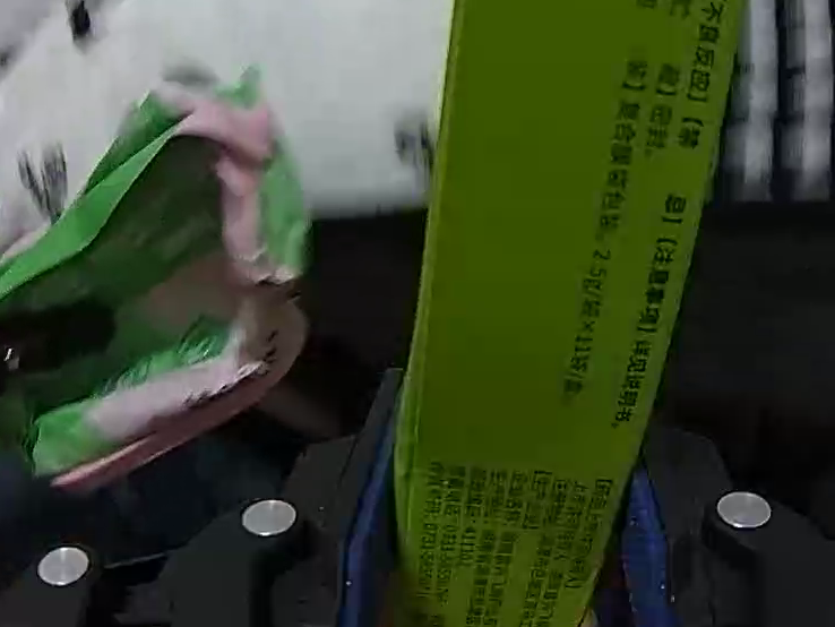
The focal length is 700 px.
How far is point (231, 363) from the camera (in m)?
0.19
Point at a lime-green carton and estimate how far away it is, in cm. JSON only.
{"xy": [593, 14], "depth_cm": 6.7}
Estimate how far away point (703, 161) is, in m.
0.07
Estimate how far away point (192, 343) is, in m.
0.20
